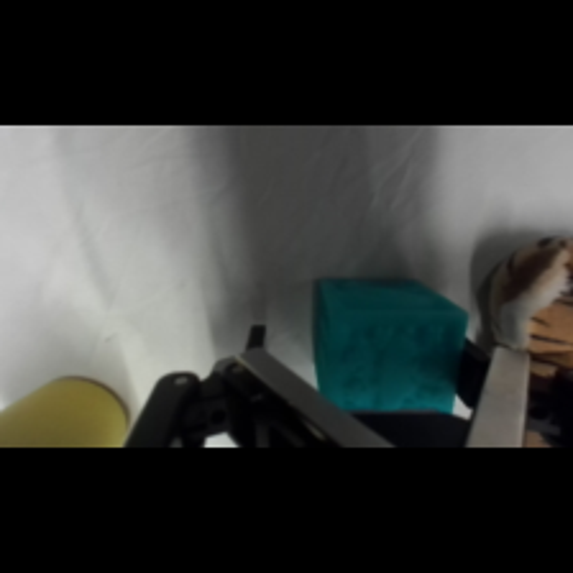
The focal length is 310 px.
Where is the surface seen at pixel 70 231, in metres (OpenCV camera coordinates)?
(-0.110, -0.030, 0.157)

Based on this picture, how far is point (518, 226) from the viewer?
15.8cm

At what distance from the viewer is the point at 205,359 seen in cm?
17.5

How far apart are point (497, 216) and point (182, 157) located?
0.159 m

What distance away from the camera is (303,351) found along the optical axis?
0.174 meters

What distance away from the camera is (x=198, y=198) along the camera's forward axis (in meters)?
0.154

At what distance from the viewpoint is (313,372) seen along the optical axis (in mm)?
178

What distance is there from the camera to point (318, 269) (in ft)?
0.535

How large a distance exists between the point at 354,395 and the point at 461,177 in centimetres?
11.8

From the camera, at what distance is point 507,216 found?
157 millimetres

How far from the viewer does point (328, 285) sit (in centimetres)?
15.1

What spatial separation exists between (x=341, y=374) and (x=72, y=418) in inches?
5.27

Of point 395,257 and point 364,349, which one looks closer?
point 364,349

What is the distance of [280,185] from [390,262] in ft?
0.227

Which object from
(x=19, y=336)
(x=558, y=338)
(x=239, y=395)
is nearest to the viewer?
(x=239, y=395)

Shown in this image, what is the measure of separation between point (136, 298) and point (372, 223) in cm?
13.0

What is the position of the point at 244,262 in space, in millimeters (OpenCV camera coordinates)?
(-23, -15, 162)

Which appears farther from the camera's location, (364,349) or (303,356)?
(303,356)

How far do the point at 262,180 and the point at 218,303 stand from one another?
2.66 inches

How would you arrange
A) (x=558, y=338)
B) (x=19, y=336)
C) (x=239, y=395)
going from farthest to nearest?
1. (x=19, y=336)
2. (x=558, y=338)
3. (x=239, y=395)

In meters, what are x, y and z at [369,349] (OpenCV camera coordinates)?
(0.031, 0.022, 0.118)

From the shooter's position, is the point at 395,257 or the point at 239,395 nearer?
the point at 239,395

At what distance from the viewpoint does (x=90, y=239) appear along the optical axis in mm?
158
